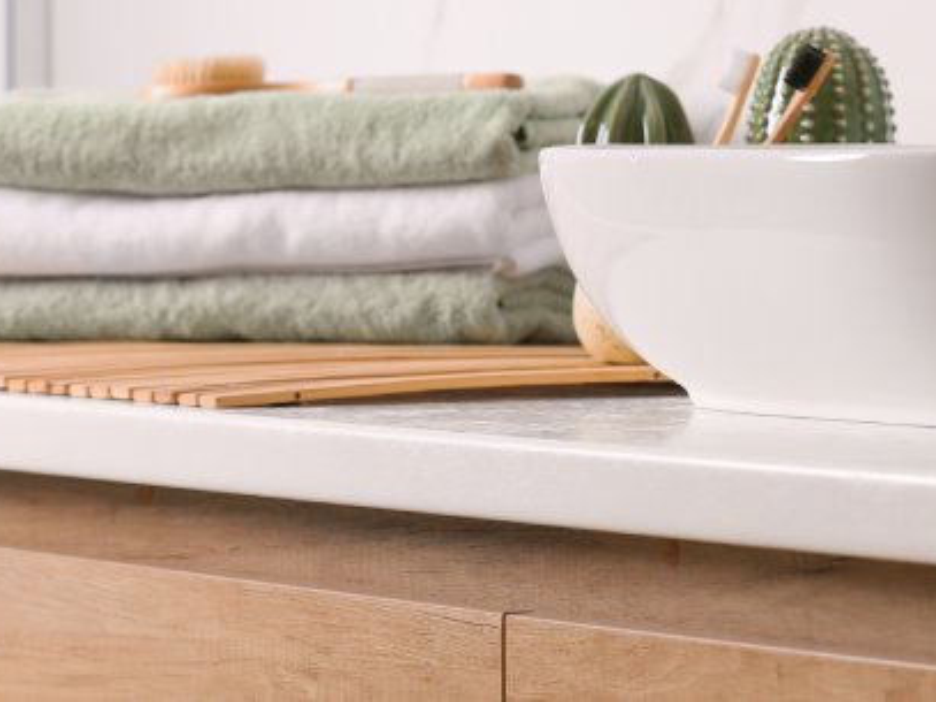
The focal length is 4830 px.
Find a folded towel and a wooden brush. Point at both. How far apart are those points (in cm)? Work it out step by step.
Folded towel: pixel (258, 141), depth ≈ 251.8 cm
Wooden brush: pixel (256, 81), depth ≈ 261.8 cm
Difference across the image ≈ 3.5 cm
Depth difference = 261.8 − 251.8 = 10.0 cm
Distance = √(difference across the image² + depth difference²) = √(3.5² + 10.0²) = 10.6 cm
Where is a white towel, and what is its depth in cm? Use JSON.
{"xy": [242, 231], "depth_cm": 250.8}
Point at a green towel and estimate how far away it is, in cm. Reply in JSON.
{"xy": [272, 311], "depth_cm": 250.2}
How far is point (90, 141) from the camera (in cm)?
256.3
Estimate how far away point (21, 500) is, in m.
2.25
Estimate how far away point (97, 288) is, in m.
2.57
